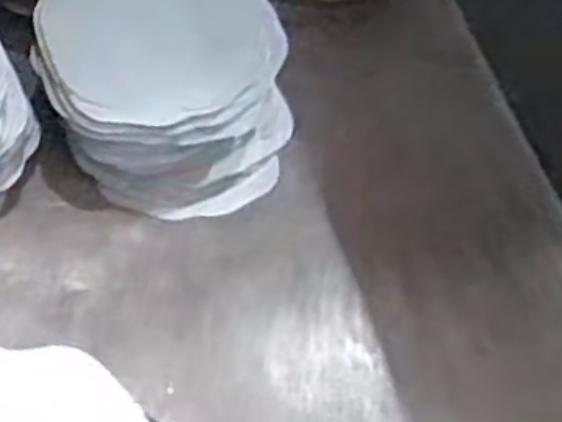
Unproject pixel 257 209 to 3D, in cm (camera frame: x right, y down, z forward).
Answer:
(-1.9, -0.1, 72.2)

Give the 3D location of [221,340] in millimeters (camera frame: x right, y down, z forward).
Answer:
(-43, 89, 678)

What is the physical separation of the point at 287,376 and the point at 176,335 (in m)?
0.078

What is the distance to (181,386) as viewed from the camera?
65.2cm

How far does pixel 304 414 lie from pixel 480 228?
0.653 ft

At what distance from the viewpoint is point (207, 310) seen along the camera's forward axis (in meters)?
0.684

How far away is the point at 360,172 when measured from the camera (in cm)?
77.5

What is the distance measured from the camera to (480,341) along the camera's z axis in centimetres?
73.2

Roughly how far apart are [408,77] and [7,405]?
1.417 ft

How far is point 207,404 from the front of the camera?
25.73 inches

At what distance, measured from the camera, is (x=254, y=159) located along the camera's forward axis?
0.722m

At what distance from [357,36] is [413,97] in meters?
0.073

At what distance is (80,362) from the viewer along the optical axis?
0.516 metres

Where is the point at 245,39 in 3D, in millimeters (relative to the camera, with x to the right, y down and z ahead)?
(-25, -119, 669)

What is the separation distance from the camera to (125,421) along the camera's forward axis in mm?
512

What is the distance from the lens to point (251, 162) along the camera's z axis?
72.0 cm
